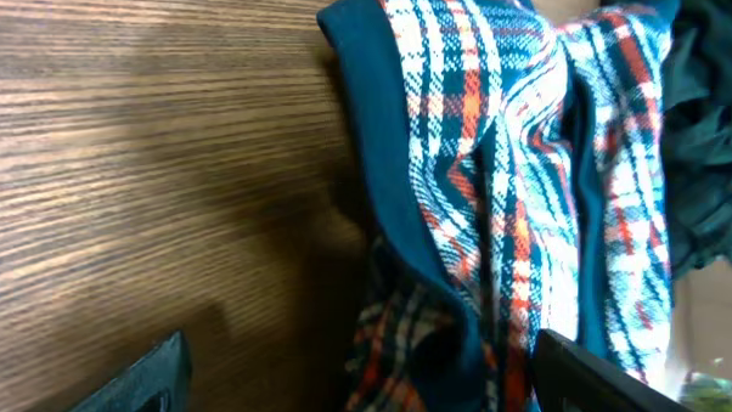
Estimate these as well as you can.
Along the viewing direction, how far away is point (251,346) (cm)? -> Looks like 13.3 centimeters.
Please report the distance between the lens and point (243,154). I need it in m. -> I'd say 0.131 meters.
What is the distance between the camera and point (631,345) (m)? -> Its depth is about 0.139 meters.
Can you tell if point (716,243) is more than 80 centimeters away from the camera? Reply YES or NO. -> NO
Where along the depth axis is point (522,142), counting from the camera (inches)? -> Its depth is about 5.0 inches.
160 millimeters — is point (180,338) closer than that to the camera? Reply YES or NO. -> YES
